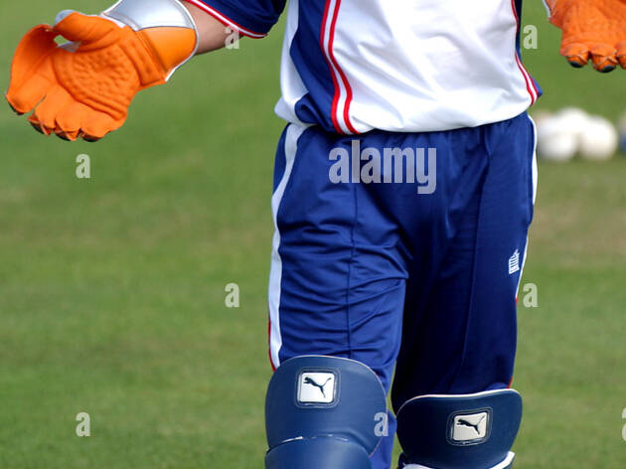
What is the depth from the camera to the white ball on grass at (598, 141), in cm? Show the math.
Edge pixels: (598, 116), (598, 161)
True size parallel to the image plane: about 27.7 cm
Size in pixels = 161 - 116 = 45 px
Focal length: about 1910 px
Depth = focal length * true size / size in pixels = 1910 * 27.7 / 45 = 1175.7 cm
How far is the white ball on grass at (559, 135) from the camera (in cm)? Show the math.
Edge pixels: (556, 114), (556, 162)
True size parallel to the image plane: about 29.2 cm
Size in pixels = 162 - 114 = 48 px
Depth = focal length * true size / size in pixels = 1910 * 29.2 / 48 = 1161.9 cm
